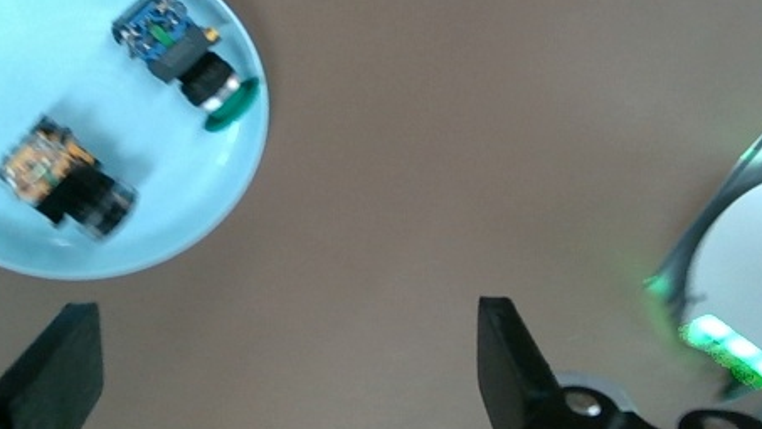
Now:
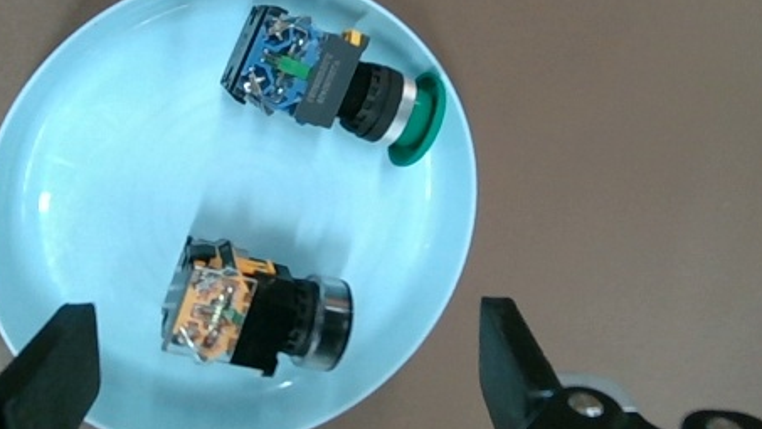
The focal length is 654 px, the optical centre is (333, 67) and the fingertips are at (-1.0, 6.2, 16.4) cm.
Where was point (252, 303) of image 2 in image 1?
[68, 176]
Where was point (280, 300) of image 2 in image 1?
[85, 180]
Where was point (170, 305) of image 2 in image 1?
[10, 154]
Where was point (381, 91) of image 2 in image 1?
[213, 76]
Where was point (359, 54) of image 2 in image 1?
[208, 46]
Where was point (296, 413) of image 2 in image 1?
[64, 263]
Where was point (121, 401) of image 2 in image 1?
out of view
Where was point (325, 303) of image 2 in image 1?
[115, 197]
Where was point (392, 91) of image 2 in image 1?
[220, 79]
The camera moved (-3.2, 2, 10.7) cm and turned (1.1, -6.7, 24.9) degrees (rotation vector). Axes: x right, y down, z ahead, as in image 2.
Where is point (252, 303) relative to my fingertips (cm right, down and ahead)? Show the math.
Same point in image 1: (68, 176)
Lens distortion: small
Without the rotation = (68, 176) rotated by (-1.1, 6.7, -24.9) degrees = (220, 267)
Shift in y = 267 − 303 = -36 px
Pixels from centre = 267 − 67 = 200 px
Depth = (focal length × move down − pixels from centre × move ahead) / shift = (654 × 2 − 200 × 10.7) / (-36) = (1308 − 2140) / (-36) = -832 / (-36) = 23.1 cm
Right of the camera = (x − centre x) × depth / focal length = (252 − 333) × 23.1 / 654 = -2.9 cm
Down from the camera = (y − centre y) × depth / focal length = (303 − 67) × 23.1 / 654 = 8.3 cm
Offset = (right, down, depth) − fingertips = (-2.9, 8.3, 23.1) − (-1.0, 6.2, 16.4) = (-1.9, 2.1, 6.7) cm
If I closed now, would that point be between the fingertips? no
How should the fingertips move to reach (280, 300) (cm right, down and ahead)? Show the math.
Same point in image 1: (85, 180)
Lens distortion: small
Without the rotation = (85, 180) rotated by (-1.1, 6.7, -24.9) degrees = (236, 264)
Shift in x = 236 − 280 = -44 px
Pixels from centre = 236 − 333 = -97 px
Depth = (focal length × move right − pixels from centre × move ahead) / shift = (654 × (-3.2) − (-97) × 10.7) / (-44) = (-2092.8 − (-1037.9)) / (-44) = -1054.9 / (-44) = 24.0 cm
Right of the camera = (x − centre x) × depth / focal length = (280 − 333) × 24.0 / 654 = -1.9 cm
Down from the camera = (y − centre y) × depth / focal length = (300 − 67) × 24.0 / 654 = 8.6 cm
Offset = (right, down, depth) − fingertips = (-1.9, 8.6, 24.0) − (-1.0, 6.2, 16.4) = (-0.9, 2.4, 7.6) cm
If I closed now, would that point be between the fingertips? no
